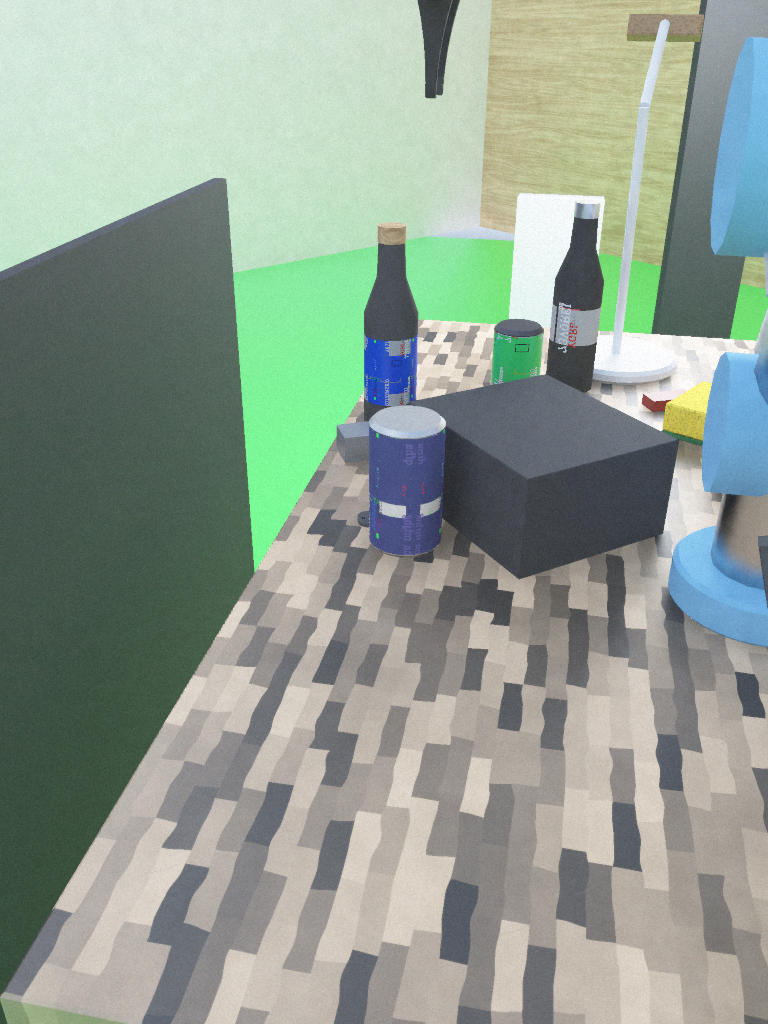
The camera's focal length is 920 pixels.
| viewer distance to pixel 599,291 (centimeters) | 112.3 |
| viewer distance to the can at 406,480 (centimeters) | 78.0 |
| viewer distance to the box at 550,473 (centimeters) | 75.4 |
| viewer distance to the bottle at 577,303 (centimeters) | 112.2 |
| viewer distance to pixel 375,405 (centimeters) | 103.6 |
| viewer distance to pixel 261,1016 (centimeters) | 44.6 |
